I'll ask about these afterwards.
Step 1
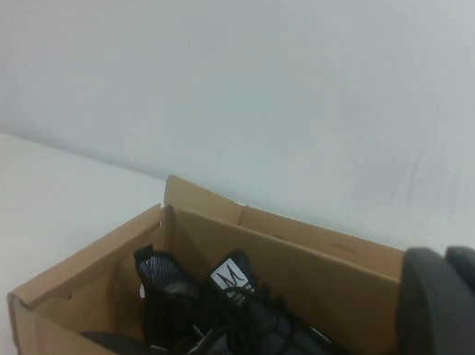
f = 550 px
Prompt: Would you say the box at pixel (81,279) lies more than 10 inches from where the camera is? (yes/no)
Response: yes

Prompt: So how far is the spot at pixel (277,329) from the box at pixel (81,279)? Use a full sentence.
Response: The distance from the spot at pixel (277,329) to the box at pixel (81,279) is 7.3 inches.

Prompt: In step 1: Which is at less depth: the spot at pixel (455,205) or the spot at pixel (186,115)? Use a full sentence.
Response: Of the spot at pixel (455,205) and the spot at pixel (186,115), the shallower in depth is the spot at pixel (455,205).

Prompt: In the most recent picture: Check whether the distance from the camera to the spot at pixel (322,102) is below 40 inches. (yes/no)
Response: yes

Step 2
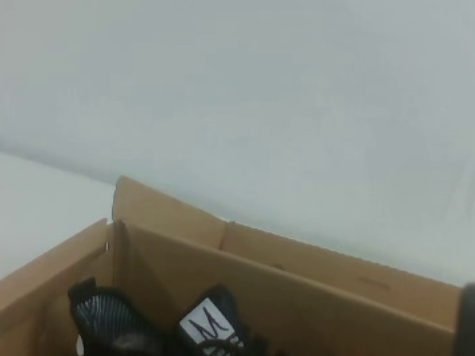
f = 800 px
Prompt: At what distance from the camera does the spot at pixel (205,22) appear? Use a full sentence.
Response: The range from the camera to the spot at pixel (205,22) is 32.1 inches.

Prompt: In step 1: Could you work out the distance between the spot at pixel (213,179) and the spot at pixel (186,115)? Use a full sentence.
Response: distance from the spot at pixel (213,179) to the spot at pixel (186,115) is roughly 4.7 inches

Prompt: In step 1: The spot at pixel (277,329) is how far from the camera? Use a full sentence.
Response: Along the camera's viewing axis, the spot at pixel (277,329) is 19.3 inches out.

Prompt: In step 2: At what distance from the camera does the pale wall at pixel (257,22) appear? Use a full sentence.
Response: The depth of the pale wall at pixel (257,22) is 31.0 inches.

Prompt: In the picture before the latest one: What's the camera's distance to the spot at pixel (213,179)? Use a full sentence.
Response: In camera coordinates, the spot at pixel (213,179) has a depth of 36.4 inches.

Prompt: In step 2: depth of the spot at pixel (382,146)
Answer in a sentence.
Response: The distance between the camera and the spot at pixel (382,146) comes out to 31.0 inches.

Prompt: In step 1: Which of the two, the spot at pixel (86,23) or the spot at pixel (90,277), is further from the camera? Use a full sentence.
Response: Of the spot at pixel (86,23) and the spot at pixel (90,277), the more distant from the viewpoint is the spot at pixel (86,23).

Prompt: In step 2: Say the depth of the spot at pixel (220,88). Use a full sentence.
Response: The distance between the lens and the spot at pixel (220,88) is 33.2 inches.

